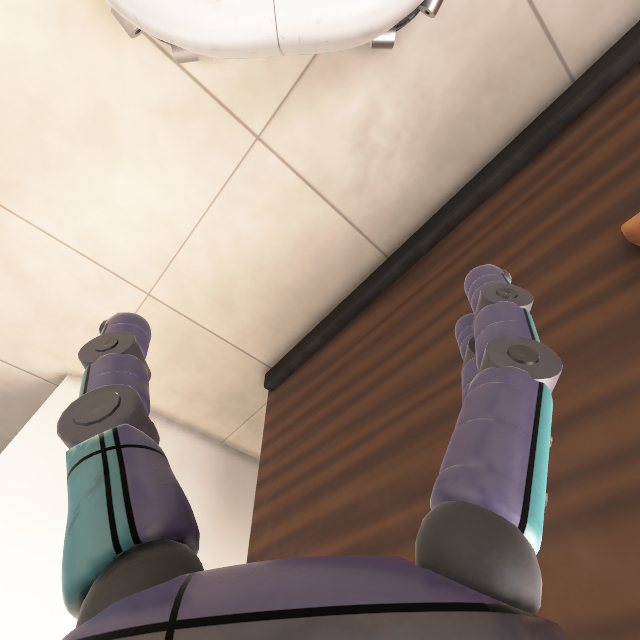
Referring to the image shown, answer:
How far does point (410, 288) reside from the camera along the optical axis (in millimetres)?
687

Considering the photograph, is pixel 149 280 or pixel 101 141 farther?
pixel 149 280

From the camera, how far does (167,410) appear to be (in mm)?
1043

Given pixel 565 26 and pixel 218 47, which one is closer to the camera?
pixel 218 47

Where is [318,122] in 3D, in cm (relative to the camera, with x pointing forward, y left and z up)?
(62.4, 0.3, 37.0)

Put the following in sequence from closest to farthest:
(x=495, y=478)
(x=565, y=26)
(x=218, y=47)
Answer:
1. (x=495, y=478)
2. (x=218, y=47)
3. (x=565, y=26)

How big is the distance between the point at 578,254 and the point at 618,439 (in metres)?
0.244

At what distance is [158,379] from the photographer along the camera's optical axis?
970 mm

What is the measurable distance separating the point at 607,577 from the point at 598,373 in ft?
0.581

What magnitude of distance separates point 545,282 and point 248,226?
560 mm

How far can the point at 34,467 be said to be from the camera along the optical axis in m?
0.756

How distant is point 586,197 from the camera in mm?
473

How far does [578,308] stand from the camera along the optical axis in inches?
15.46

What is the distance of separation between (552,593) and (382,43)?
658 mm

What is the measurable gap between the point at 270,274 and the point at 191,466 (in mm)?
653

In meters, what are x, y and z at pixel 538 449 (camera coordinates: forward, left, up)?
(0.043, -0.028, -0.017)

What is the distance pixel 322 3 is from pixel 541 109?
50.5cm

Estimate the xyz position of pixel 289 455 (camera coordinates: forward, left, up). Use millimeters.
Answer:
(688, 63, -279)

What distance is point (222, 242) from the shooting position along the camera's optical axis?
2.452ft

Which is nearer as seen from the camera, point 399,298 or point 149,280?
point 399,298

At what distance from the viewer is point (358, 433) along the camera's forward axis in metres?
0.564

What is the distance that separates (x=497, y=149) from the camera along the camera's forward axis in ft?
2.168

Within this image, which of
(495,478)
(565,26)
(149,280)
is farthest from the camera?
(149,280)
